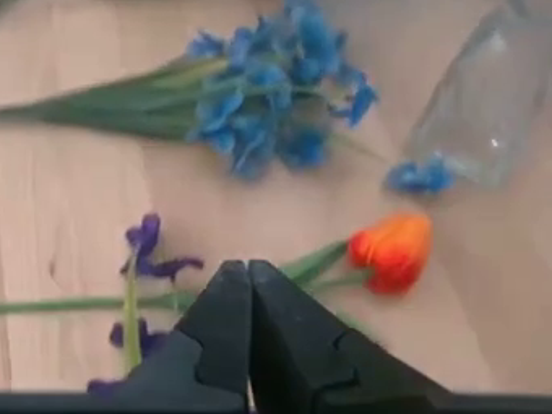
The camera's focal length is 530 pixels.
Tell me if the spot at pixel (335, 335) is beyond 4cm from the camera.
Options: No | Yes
Yes

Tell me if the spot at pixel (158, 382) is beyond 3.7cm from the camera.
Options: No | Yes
Yes

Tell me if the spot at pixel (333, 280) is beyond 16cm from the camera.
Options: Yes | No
Yes

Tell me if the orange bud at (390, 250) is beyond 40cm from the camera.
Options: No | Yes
No

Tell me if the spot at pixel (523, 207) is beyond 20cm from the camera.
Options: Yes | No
Yes

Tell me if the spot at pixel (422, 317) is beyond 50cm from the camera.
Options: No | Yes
No

